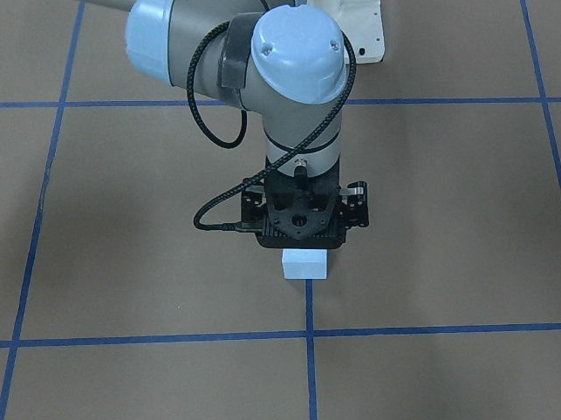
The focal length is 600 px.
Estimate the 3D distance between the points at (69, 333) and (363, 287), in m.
0.408
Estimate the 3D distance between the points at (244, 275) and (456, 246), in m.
0.315
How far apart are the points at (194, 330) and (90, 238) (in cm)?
21.5
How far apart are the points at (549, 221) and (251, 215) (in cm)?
47.9
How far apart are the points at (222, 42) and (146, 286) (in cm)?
45.0
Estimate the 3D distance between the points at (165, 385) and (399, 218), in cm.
41.2
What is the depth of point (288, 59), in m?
0.470
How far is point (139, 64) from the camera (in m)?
0.531
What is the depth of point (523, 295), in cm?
87.7
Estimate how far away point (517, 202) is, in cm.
93.7
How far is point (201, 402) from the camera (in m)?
0.788
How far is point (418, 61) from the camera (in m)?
1.046
